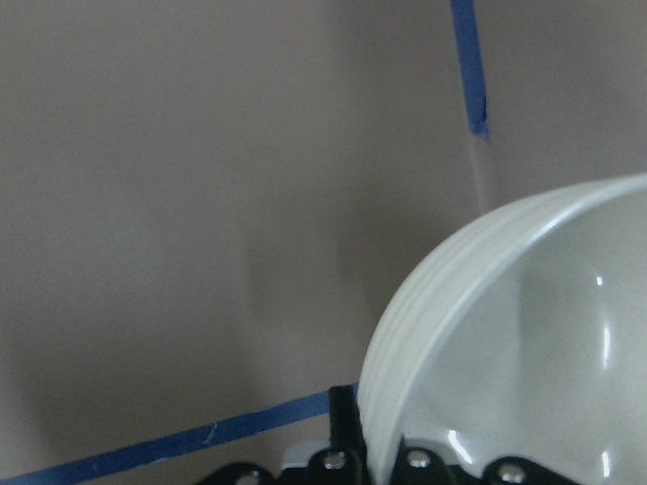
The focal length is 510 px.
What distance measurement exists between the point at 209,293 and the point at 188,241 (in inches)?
0.92

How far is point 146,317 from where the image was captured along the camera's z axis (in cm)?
21.0

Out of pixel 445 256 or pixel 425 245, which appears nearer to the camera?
pixel 445 256

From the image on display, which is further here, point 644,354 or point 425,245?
point 425,245

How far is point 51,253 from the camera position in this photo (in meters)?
0.20

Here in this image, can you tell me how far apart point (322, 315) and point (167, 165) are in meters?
0.09

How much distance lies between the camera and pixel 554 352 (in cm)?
18.8

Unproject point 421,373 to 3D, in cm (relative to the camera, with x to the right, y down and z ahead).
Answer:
(2.2, 3.0, 11.6)

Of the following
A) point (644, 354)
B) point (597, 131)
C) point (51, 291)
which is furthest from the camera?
point (597, 131)

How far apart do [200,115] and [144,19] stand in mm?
40

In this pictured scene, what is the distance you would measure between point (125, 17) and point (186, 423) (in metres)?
0.17

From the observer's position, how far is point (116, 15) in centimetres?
18.8

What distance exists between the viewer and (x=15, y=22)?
184 mm

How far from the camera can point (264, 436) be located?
22.6 centimetres

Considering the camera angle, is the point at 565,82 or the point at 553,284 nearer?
the point at 553,284

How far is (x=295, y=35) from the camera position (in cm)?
19.8

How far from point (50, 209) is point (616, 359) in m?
0.22

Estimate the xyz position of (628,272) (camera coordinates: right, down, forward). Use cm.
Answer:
(10.5, 1.0, 17.3)

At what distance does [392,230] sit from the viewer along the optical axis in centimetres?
21.8

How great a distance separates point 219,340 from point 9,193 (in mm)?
100

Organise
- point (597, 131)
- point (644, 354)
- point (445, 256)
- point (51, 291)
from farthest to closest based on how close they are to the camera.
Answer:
point (597, 131), point (51, 291), point (644, 354), point (445, 256)

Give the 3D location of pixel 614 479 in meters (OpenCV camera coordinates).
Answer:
(0.105, 0.086, 0.182)

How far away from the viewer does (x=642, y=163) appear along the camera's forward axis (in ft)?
0.75
